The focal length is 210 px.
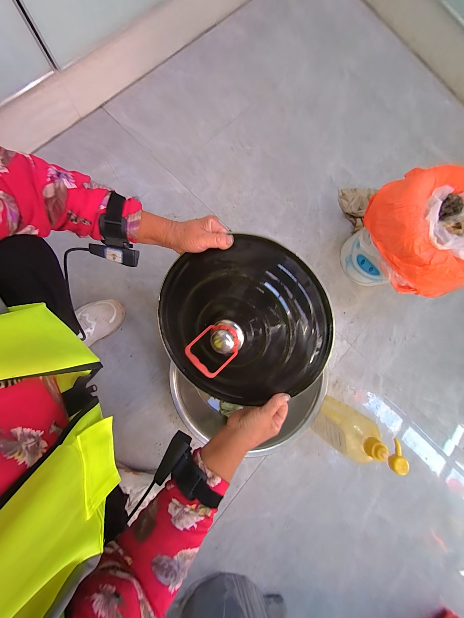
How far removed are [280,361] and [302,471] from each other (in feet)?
1.594

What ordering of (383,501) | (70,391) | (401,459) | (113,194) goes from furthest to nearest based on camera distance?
(383,501)
(401,459)
(113,194)
(70,391)

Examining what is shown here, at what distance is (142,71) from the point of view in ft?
2.151

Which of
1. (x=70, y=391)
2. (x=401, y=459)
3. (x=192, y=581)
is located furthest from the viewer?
(x=192, y=581)

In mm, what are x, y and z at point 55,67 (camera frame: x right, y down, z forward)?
(-420, -577, 494)

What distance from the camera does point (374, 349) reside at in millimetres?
674

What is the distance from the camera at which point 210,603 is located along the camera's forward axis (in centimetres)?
48.5

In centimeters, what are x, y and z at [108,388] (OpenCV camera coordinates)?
(-33.3, 21.4, 55.7)

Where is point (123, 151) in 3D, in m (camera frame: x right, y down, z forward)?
(-0.335, -0.486, 0.639)

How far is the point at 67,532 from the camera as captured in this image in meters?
0.164

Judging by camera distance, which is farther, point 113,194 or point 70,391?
point 113,194

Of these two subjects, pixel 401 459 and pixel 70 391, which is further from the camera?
pixel 401 459

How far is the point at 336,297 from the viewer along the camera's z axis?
668 millimetres

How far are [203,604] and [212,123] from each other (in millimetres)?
1315

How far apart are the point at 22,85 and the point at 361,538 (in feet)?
4.853

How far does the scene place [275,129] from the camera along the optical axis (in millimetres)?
698

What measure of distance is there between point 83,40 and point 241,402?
0.944 m

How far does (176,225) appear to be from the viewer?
33.3 cm

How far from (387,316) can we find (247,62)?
99.2cm

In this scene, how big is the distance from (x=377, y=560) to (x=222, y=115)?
143.0 centimetres

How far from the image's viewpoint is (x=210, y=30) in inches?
28.29

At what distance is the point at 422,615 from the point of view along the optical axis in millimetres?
589

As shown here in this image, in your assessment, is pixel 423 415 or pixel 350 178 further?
pixel 350 178
